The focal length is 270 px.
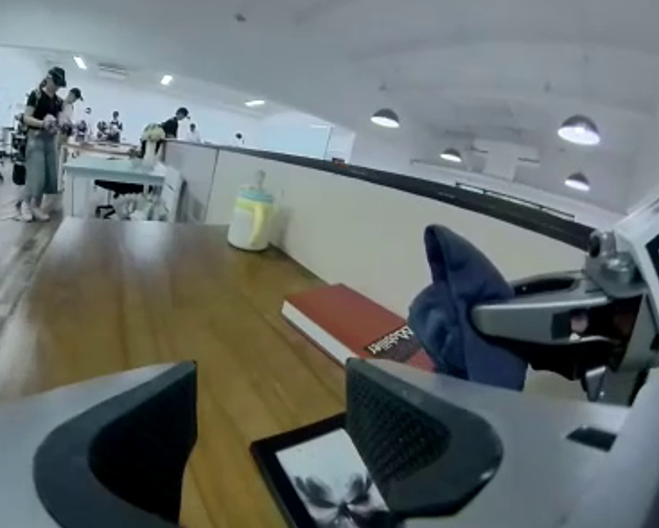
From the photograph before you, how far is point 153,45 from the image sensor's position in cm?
267.7

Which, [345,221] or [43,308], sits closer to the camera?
[43,308]

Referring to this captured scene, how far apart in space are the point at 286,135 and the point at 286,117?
0.383m

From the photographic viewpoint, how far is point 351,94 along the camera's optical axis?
471.3 cm

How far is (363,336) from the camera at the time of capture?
1.343ft

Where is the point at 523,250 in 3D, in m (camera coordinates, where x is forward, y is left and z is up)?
(0.366, -0.282, 0.013)

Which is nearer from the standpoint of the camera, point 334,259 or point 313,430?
point 313,430

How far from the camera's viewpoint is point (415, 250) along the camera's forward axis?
491 millimetres

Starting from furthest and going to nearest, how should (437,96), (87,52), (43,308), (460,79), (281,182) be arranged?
(437,96) > (460,79) > (87,52) > (281,182) > (43,308)

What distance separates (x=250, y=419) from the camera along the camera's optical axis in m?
0.255

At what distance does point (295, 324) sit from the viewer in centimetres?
44.1

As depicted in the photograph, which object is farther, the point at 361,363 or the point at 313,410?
the point at 313,410

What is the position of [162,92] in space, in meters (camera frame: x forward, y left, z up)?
(3.782, 3.024, 3.212)

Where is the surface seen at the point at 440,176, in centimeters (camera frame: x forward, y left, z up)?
(584.7, -255.1, 188.8)

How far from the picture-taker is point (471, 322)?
0.214 meters

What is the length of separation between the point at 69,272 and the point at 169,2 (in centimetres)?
468.5

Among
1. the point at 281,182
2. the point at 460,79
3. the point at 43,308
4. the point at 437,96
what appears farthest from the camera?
the point at 437,96

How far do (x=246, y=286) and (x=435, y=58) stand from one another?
495.1 cm

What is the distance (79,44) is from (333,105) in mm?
4483

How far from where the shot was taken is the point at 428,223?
1.549 feet

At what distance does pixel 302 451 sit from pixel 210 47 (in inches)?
194.28

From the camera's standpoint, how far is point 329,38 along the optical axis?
368.0cm

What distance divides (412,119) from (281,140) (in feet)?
9.639
